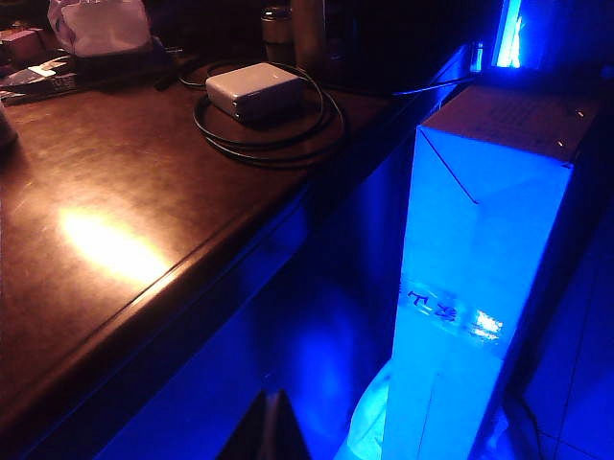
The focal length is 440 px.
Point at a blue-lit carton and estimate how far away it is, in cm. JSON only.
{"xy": [495, 153], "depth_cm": 32.4}
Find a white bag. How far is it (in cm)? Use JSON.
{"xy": [90, 28], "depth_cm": 55.1}
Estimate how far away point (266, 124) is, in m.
0.44
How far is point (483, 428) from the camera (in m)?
0.53
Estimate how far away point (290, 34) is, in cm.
53.8
